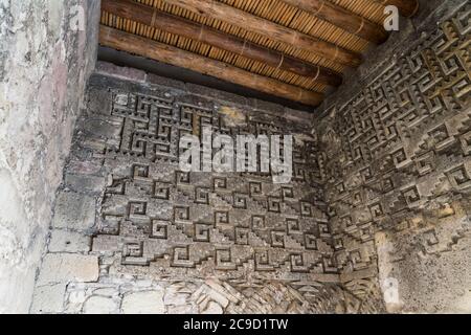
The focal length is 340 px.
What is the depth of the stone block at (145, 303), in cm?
232.6
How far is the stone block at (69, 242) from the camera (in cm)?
233.2
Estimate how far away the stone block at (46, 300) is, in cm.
213.3
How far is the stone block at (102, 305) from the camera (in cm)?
222.5
